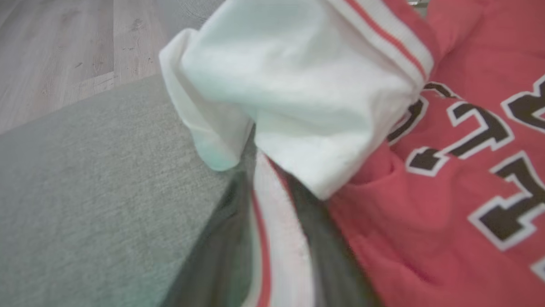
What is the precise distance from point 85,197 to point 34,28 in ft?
5.81

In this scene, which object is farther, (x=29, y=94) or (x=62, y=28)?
(x=62, y=28)

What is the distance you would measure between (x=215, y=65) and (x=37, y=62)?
4.541ft

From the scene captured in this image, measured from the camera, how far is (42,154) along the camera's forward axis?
0.431 feet

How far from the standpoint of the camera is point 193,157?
11.4 cm

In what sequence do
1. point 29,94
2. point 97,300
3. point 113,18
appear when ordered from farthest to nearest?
1. point 113,18
2. point 29,94
3. point 97,300

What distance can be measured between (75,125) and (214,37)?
13.7cm

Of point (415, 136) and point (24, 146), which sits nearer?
point (415, 136)

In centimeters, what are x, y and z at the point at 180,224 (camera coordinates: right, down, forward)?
(-3.9, 3.0, 9.2)

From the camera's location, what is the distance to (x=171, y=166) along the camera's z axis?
0.367 ft

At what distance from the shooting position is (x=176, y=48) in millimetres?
85

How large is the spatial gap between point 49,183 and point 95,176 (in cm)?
2.9

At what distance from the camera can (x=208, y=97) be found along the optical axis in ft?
0.28

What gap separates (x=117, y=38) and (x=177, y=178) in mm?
1234

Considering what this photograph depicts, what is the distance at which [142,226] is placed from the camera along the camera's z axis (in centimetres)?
9.3

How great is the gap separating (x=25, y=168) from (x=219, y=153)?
0.13 m

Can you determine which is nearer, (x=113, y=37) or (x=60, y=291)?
(x=60, y=291)

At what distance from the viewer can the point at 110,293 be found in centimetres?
7.7

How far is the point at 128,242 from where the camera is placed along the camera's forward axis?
0.09m

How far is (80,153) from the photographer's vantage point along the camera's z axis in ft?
0.42

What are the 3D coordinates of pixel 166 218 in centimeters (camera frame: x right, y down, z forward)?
(-4.6, 2.8, 9.4)

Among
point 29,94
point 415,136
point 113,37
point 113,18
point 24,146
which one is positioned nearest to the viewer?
point 415,136

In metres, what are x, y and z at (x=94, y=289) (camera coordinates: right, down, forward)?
(-0.068, 0.052, 0.079)
